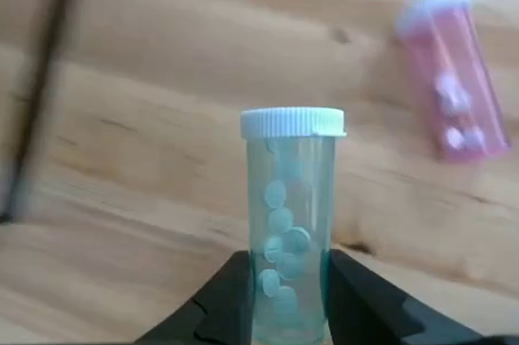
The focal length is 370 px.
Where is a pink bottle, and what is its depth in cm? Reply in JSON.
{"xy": [453, 80], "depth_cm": 15.3}
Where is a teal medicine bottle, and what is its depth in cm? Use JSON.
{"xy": [287, 243], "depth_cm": 9.5}
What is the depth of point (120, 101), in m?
0.164
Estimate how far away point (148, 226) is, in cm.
16.2
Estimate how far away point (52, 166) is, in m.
0.165
